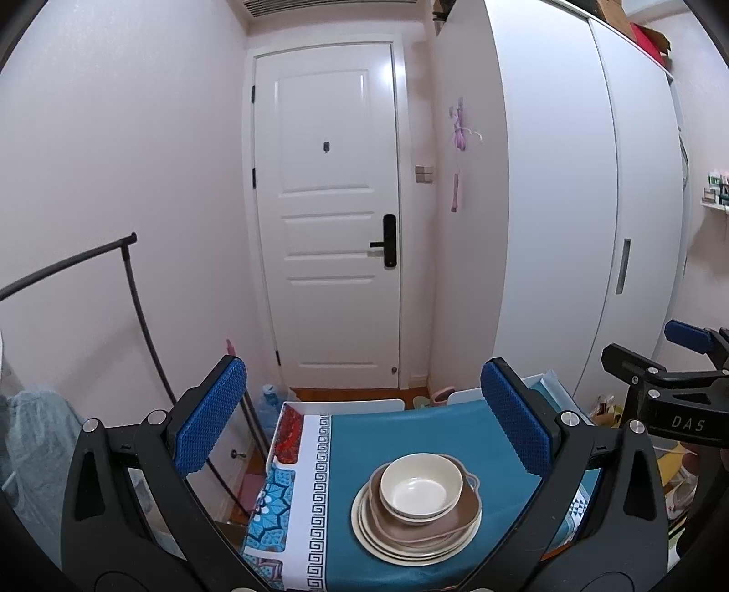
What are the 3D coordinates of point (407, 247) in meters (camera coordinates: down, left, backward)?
(-0.249, -0.214, -1.368)

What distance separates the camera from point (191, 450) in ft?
0.21

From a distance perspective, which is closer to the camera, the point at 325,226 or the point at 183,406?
the point at 183,406

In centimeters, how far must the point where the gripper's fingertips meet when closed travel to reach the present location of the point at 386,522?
33.8

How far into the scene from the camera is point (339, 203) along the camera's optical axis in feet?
4.31

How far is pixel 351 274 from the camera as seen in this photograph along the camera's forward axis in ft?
4.68

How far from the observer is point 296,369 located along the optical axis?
165.5 centimetres

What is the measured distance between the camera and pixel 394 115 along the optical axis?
1.16 meters

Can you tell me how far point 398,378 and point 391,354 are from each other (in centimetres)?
17.2

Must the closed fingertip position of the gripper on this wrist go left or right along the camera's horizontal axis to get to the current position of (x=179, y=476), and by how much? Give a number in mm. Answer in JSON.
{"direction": "left", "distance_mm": 45}

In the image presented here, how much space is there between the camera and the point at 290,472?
0.42 m

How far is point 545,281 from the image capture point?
0.67m

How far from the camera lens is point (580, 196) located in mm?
574

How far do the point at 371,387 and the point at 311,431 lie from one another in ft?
3.82

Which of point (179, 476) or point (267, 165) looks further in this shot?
point (267, 165)

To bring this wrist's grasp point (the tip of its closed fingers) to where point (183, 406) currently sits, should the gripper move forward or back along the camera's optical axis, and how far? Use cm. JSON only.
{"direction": "back", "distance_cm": 5.9}

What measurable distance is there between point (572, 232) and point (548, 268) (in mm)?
134

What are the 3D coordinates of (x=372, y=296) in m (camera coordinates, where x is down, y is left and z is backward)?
(-0.005, -0.043, -1.457)

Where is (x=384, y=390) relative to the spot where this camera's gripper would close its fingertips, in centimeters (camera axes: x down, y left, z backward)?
(53.7, -12.6, -151.2)

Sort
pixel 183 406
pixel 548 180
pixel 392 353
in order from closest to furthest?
pixel 183 406, pixel 548 180, pixel 392 353

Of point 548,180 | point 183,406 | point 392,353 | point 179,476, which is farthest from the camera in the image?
point 392,353

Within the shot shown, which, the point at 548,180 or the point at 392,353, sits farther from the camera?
the point at 392,353

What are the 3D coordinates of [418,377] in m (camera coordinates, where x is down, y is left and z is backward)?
(0.483, -0.330, -1.613)

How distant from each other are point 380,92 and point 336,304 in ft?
3.78

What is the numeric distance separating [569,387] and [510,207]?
26.95 inches

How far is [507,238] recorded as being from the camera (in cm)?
64.7

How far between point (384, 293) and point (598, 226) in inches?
41.65
